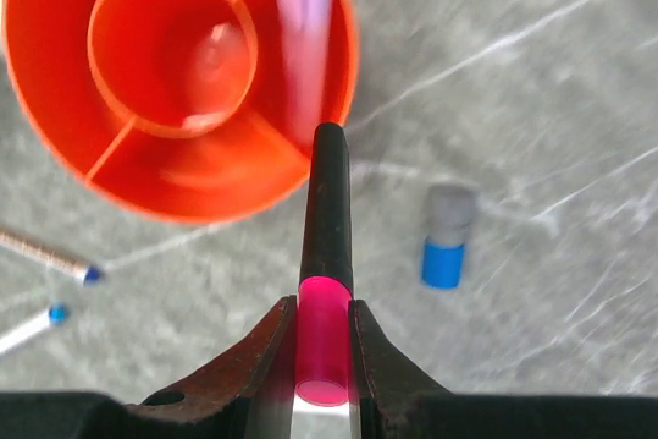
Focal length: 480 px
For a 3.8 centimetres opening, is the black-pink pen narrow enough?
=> Yep.
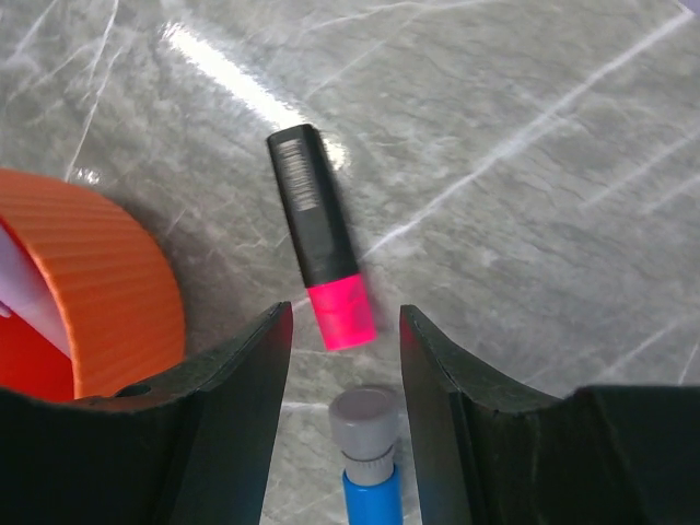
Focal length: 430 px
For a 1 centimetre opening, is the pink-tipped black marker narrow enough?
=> Nope.
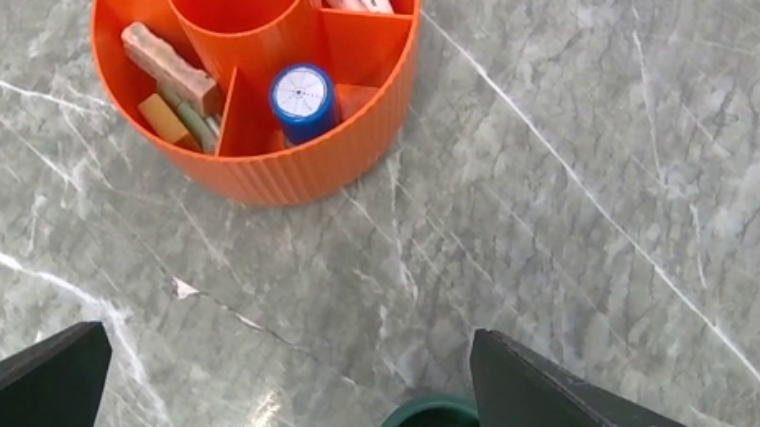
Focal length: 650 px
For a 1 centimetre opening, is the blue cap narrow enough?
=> Nope.
